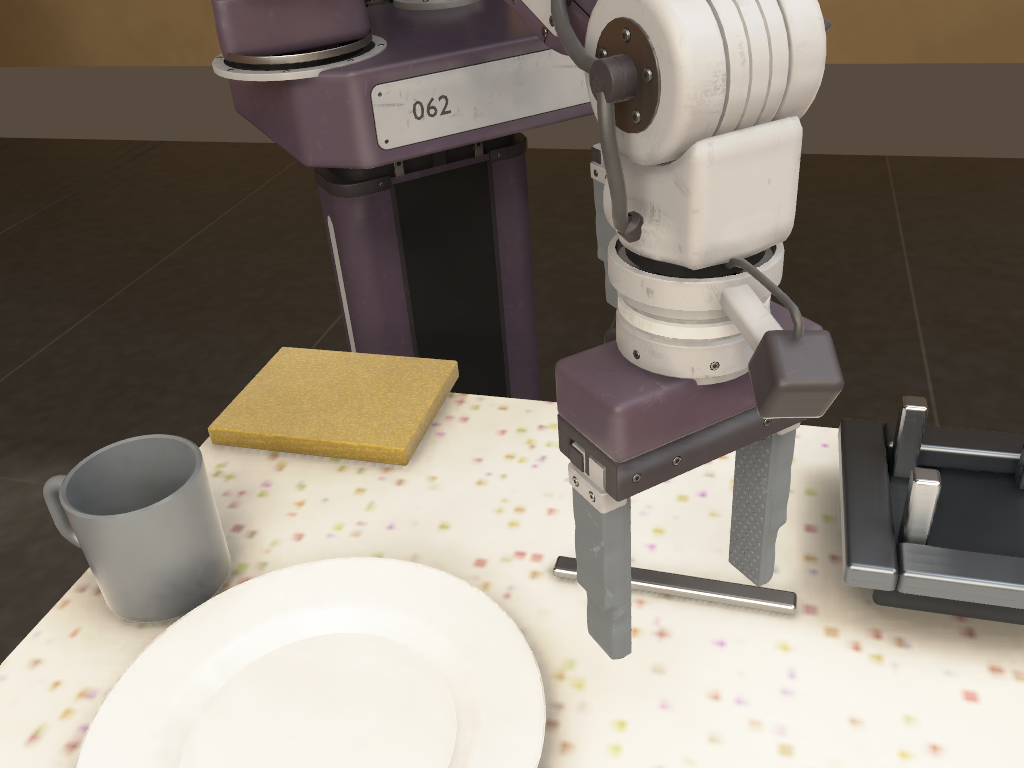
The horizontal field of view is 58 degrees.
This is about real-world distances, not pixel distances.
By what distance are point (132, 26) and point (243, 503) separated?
5832mm

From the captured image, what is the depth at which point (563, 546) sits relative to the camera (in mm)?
659

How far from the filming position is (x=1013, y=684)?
0.535 meters

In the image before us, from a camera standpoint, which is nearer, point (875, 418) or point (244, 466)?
point (244, 466)

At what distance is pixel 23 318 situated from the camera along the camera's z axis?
9.396ft

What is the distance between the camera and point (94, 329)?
2.767m

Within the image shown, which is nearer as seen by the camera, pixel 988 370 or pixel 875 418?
pixel 875 418

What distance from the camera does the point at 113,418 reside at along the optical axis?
2.340 metres

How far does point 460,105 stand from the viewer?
0.775 m

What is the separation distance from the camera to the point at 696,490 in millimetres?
701

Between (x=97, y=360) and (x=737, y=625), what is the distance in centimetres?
241.4

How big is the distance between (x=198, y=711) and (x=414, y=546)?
0.183 metres

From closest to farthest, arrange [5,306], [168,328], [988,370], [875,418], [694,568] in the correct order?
1. [694,568]
2. [875,418]
3. [988,370]
4. [168,328]
5. [5,306]

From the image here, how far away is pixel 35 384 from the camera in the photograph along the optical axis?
2513 millimetres

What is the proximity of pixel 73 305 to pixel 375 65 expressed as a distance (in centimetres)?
253.2

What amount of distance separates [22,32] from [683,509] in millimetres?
6556

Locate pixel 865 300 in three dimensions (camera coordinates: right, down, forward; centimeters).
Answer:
(99.0, -23.4, 259.4)

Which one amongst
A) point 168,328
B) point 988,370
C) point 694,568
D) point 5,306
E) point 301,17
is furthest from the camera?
point 5,306

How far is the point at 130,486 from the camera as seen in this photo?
25.74 inches

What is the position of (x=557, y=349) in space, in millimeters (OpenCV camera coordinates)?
(122, -92, 2481)

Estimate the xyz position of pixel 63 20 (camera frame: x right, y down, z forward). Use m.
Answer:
(-2.791, -2.262, 5.766)

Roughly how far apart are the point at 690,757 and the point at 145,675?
0.324 metres

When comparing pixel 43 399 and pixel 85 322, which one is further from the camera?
pixel 85 322
